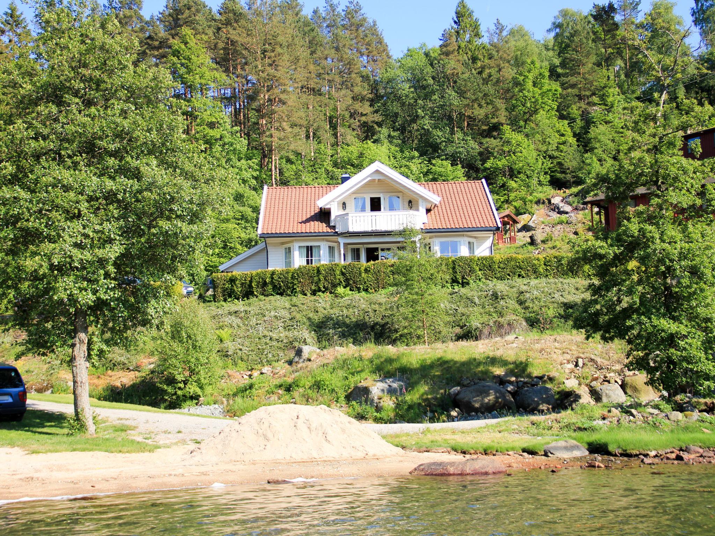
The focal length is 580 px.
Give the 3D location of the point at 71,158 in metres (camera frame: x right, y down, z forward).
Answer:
(-7.95, -3.03, 16.19)

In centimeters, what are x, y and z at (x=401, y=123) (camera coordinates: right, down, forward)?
(526, -1736, 6994)

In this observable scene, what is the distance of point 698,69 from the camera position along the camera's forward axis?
58812 mm

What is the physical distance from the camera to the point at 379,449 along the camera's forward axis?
14.8 m

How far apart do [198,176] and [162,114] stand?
6.67ft

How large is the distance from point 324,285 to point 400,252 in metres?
8.02

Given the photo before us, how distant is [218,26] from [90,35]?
46592 mm

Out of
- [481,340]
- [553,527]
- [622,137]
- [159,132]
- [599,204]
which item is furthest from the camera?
[599,204]

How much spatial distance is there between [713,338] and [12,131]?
769 inches

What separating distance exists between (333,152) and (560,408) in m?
47.4

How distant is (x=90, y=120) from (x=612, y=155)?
48178 mm

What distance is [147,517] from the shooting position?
32.1 feet

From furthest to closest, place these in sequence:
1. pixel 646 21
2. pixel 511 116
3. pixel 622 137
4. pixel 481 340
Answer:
pixel 511 116 > pixel 646 21 > pixel 481 340 > pixel 622 137

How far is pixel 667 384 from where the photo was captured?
1603cm

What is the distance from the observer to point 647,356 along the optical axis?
1658 cm

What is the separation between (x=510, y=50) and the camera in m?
77.2

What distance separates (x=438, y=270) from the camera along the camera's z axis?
86.6 feet

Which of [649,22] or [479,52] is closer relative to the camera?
[649,22]

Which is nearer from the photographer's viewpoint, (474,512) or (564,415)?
(474,512)

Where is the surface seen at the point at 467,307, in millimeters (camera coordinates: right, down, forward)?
(5418, 1926, 28578)

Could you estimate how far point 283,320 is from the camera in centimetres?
2916

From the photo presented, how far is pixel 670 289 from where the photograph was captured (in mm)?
16516

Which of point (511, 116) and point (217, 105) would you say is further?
point (511, 116)
